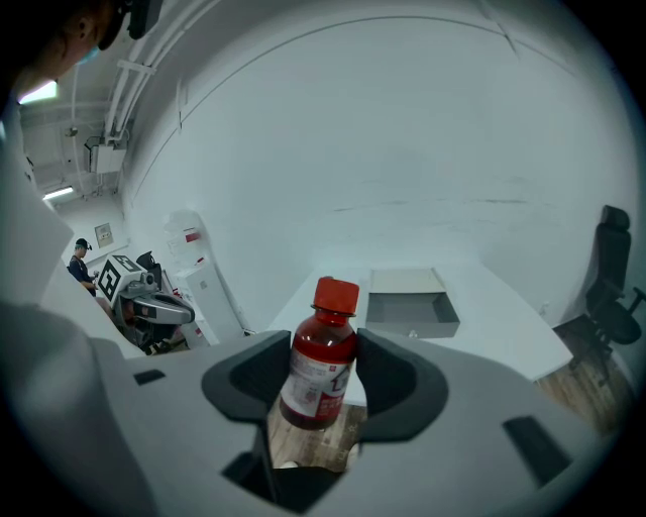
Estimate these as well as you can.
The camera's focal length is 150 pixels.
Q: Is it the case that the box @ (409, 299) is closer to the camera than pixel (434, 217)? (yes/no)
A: Yes.
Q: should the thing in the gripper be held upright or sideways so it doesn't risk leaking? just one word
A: upright
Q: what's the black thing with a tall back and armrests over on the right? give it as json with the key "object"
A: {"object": "office chair"}
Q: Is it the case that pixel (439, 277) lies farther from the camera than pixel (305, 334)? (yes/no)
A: Yes.
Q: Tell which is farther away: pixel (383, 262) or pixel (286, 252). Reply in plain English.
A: Comparing how far pixel (383, 262) and pixel (286, 252) are from the camera, the farther is pixel (286, 252).
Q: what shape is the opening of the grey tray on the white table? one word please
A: rectangular
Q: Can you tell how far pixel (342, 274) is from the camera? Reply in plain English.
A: Pixel (342, 274) has a depth from the camera of 67.8 cm.
